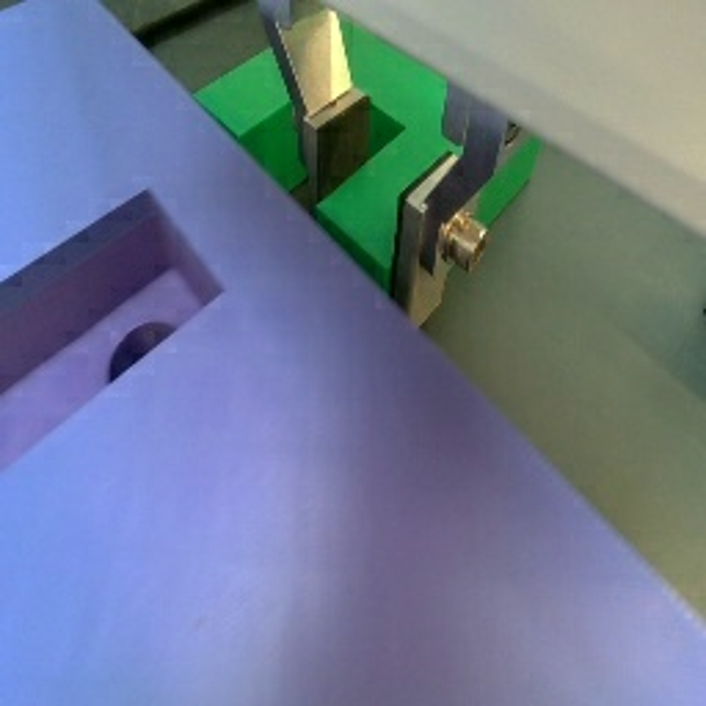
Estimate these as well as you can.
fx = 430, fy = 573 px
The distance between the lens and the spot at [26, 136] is 4 inches.
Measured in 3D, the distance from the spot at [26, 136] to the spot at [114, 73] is 1 inch.
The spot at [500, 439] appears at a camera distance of 3 inches.
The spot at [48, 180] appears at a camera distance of 4 inches.
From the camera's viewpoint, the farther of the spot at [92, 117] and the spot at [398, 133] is the spot at [398, 133].
